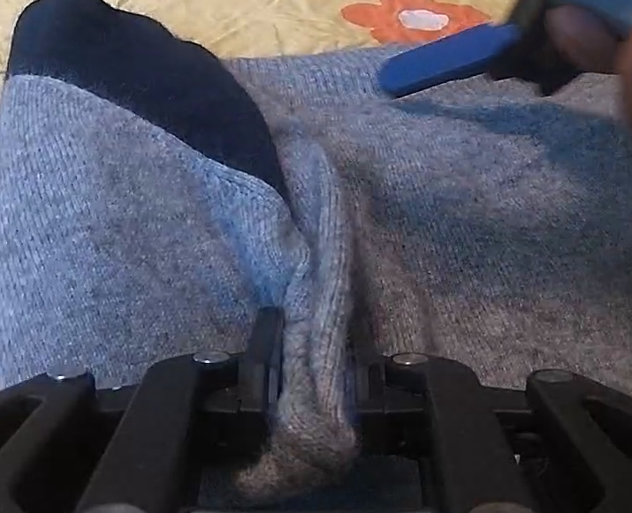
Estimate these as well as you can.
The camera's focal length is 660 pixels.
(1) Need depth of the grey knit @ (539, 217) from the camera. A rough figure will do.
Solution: roughly 211 millimetres
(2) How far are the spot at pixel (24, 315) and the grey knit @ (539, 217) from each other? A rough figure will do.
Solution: roughly 159 millimetres
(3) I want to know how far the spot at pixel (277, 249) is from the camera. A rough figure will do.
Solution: roughly 152 millimetres
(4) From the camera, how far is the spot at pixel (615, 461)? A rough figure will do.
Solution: roughly 71 millimetres
